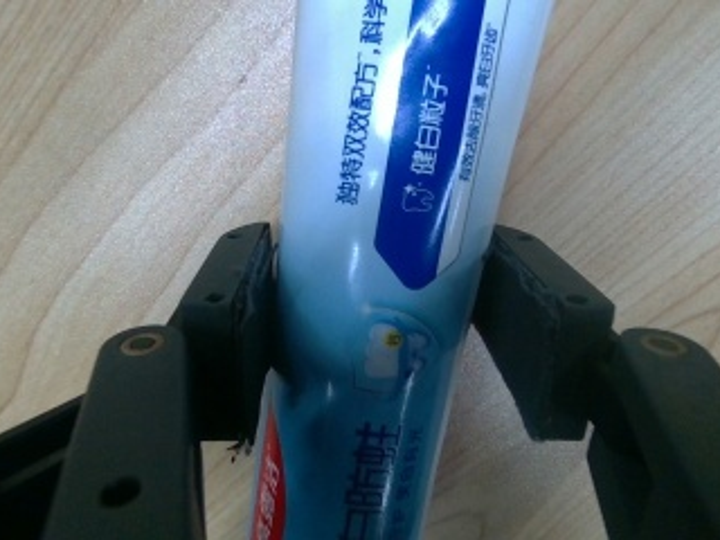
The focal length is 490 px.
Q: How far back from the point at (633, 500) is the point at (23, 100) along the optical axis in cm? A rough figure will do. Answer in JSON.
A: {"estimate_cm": 4}
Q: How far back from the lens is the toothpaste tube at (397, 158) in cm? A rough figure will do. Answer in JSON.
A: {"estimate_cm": 7}
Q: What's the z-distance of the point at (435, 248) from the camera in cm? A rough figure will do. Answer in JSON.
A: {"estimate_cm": 7}
